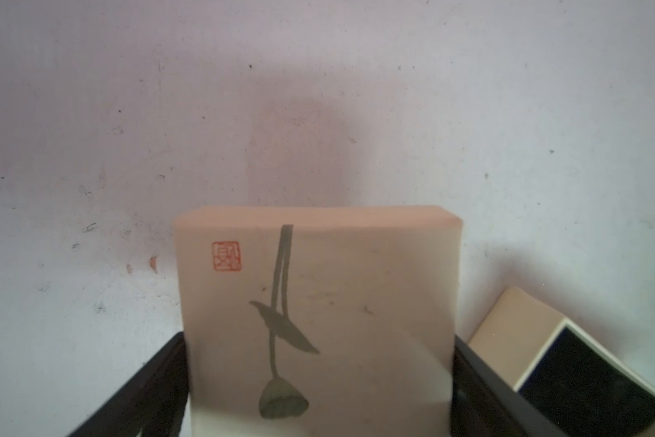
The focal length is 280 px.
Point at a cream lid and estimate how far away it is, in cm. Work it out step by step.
Position in the image: (364, 293)
Edge pixels: (183, 325), (455, 325)
Span in the image = 455 - 183 = 272 px
Real span: about 8.2 cm
Depth = focal length * real span / span in the image = 280 * 8.2 / 272 = 8.4 cm
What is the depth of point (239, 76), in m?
0.132
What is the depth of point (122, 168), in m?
0.134
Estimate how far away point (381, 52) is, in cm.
13.2
